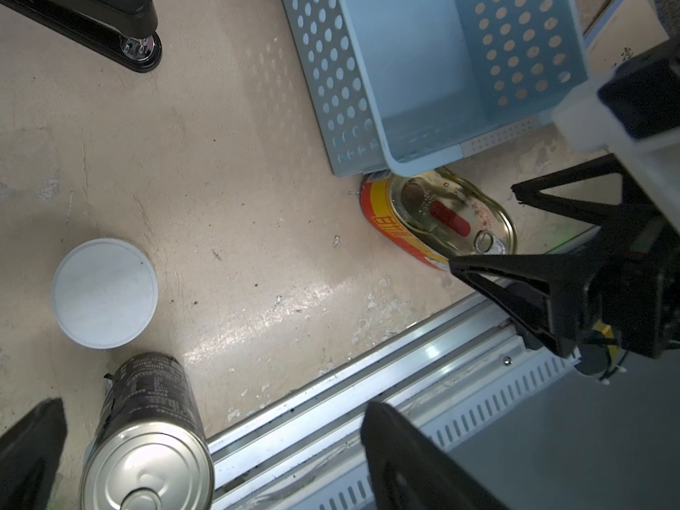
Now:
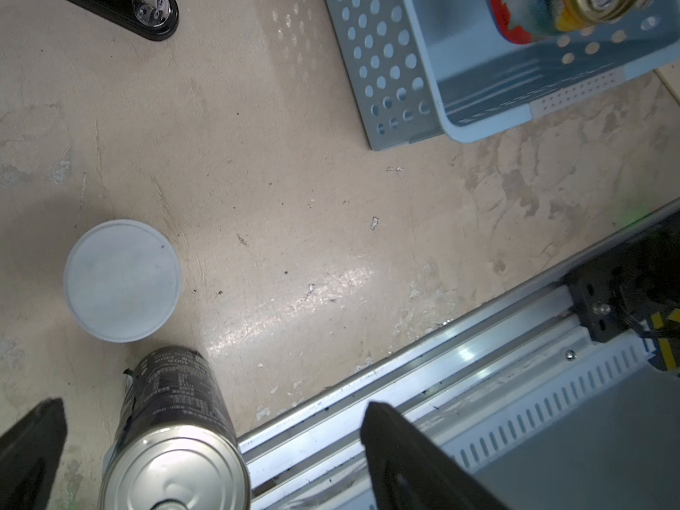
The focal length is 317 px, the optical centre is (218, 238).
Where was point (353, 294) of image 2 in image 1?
[317, 305]
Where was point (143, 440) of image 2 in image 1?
[120, 435]
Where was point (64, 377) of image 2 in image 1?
[48, 381]
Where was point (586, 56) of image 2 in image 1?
[517, 100]
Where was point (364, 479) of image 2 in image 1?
[325, 474]
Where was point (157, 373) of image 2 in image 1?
[135, 377]
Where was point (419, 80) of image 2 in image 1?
[369, 120]
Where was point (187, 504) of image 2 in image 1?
[158, 492]
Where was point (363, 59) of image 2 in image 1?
[326, 97]
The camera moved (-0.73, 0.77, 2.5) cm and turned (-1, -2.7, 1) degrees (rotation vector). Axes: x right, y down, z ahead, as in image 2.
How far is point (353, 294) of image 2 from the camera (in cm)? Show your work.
In image 1: (317, 305)
Lens distortion: small
Corrected for the turn = (317, 305) rotated by (1, 2.7, -1) degrees = (334, 298)
Parallax in x = 334 - 353 = -19 px
Pixels from centre = 334 - 218 = 116 px
Depth = (focal length * move right - pixels from centre * move ahead) / parallax = (317 * (-0.73) - 116 * 2.5) / (-19) = (-231.41 - 290) / (-19) = -521.41 / (-19) = 27.4 cm
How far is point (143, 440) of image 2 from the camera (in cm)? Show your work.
In image 1: (120, 435)
Lens distortion: small, but non-square pixels can throw off triangulation
Depth by eye: about 14.8 cm
